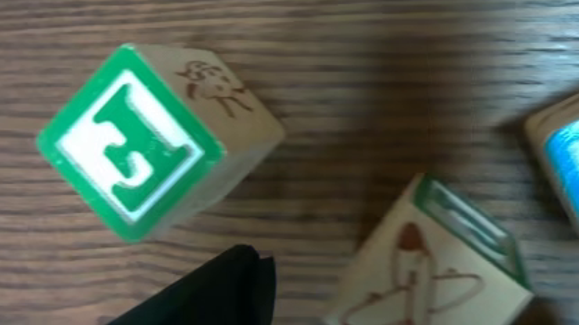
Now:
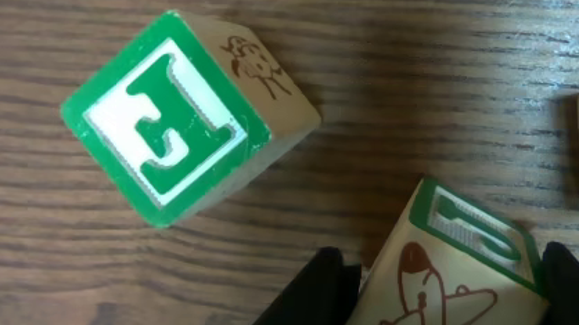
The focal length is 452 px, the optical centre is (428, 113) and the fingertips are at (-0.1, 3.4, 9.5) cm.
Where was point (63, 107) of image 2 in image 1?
[37, 139]
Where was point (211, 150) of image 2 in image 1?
[171, 168]
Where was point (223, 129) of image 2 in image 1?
[181, 148]
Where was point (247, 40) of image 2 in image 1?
[208, 64]
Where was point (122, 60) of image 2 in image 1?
[86, 92]
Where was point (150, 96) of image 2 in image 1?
[114, 123]
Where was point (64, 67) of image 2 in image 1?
[50, 100]
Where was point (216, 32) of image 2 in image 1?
[173, 59]
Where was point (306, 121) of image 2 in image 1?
[268, 134]
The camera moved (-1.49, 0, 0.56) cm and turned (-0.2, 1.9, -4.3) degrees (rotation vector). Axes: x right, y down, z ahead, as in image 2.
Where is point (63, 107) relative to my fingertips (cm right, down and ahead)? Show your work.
Match in image 1: (37, 139)
Lens distortion: small
Corrected for the turn = (37, 139) rotated by (0.2, -1.9, 4.3) degrees = (9, 107)
Parallax in x = 9 − 63 = -54 px
Pixels from centre = 9 − 428 = -419 px
Depth = (focal length × move right − pixels from centre × move ahead) / parallax = (452 × (-1.49) − (-419) × 0.56) / (-54) = (-673.48 − (-234.64)) / (-54) = -438.84 / (-54) = 8.1 cm
Right of the camera = (x − centre x) × depth / focal length = (63 − 428) × 8.1 / 452 = -6.5 cm
Down from the camera = (y − centre y) × depth / focal length = (107 − 113) × 8.1 / 452 = -0.1 cm
Offset = (right, down, depth) − fingertips = (-6.5, -0.1, 8.1) − (-0.1, 3.4, 9.5) = (-6.4, -3.5, -1.4) cm
Between the fingers? no
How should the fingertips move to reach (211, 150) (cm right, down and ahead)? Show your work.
Match in image 1: (171, 168)
Lens distortion: small
Corrected for the turn = (171, 168) rotated by (0.2, -1.9, 4.3) degrees = (147, 147)
Parallax in x = 147 − 211 = -64 px
Pixels from centre = 147 − 428 = -281 px
Depth = (focal length × move right − pixels from centre × move ahead) / parallax = (452 × (-1.49) − (-281) × 0.56) / (-64) = (-673.48 − (-157.36)) / (-64) = -516.12 / (-64) = 8.1 cm
Right of the camera = (x − centre x) × depth / focal length = (211 − 428) × 8.1 / 452 = -3.9 cm
Down from the camera = (y − centre y) × depth / focal length = (150 − 113) × 8.1 / 452 = 0.7 cm
Offset = (right, down, depth) − fingertips = (-3.9, 0.7, 8.1) − (-0.1, 3.4, 9.5) = (-3.8, -2.7, -1.4) cm
Between the fingers? no
